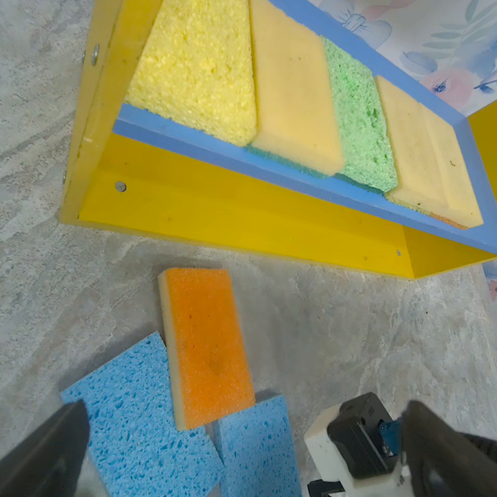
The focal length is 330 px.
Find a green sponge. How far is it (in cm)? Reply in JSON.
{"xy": [359, 116], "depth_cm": 26.3}
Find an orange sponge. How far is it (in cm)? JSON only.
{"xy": [210, 375], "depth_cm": 26.4}
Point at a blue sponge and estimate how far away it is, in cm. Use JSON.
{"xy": [252, 436], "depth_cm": 28.9}
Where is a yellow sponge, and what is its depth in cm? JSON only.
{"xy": [194, 81], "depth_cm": 17.8}
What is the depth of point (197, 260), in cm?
32.8
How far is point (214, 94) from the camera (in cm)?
18.3
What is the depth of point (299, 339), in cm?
36.6
